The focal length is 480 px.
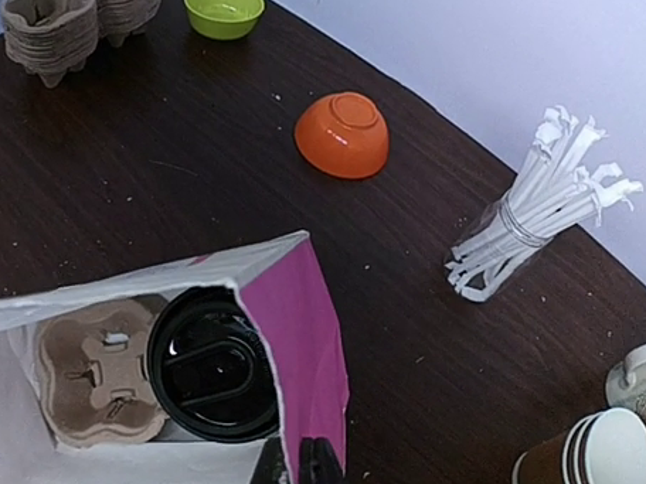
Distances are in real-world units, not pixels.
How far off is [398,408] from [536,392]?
164 millimetres

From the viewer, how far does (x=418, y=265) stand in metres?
0.51

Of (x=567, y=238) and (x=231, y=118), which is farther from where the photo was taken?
(x=567, y=238)

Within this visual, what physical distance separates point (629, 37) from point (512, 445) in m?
0.47

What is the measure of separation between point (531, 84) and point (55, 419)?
0.63 m

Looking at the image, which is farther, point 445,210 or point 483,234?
point 445,210

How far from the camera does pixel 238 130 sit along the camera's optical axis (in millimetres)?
546

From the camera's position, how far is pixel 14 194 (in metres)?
0.42

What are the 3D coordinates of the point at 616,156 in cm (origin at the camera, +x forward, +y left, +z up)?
(54.2, -38.5, 10.3)

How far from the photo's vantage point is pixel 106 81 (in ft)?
1.75

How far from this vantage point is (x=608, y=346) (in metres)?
0.52

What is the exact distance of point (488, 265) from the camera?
1.521 ft

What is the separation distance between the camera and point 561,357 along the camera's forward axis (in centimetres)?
49.8

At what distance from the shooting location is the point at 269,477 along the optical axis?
0.08 m

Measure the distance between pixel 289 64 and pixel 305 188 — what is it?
22.0cm

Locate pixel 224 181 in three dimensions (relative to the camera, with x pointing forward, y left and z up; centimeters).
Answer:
(50.1, 10.5, 6.4)

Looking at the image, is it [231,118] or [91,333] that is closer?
[91,333]
